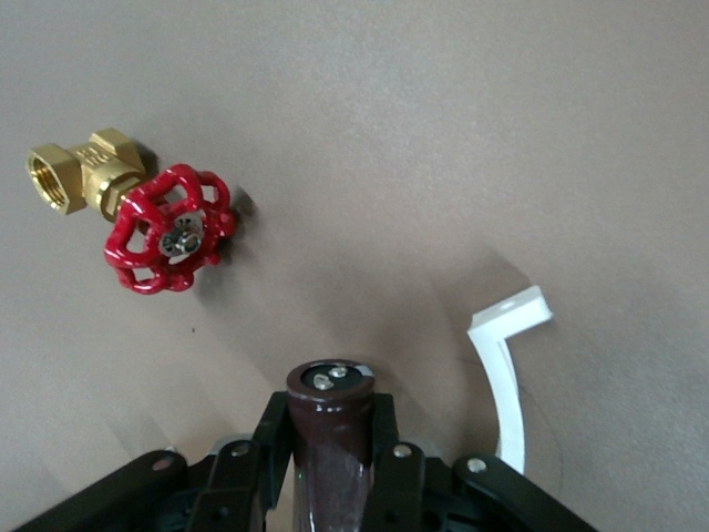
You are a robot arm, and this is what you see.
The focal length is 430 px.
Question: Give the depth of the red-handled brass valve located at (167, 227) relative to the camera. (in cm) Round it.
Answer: About 14 centimetres from the camera.

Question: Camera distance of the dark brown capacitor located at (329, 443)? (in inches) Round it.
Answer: 5 inches, roughly.

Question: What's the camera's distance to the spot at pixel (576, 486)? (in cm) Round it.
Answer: Approximately 16 centimetres.

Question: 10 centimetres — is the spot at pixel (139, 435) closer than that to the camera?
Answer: Nope

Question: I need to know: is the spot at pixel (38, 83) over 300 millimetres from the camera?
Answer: Nope

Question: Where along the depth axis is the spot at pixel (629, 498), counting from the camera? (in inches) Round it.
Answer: Somewhere near 6 inches.

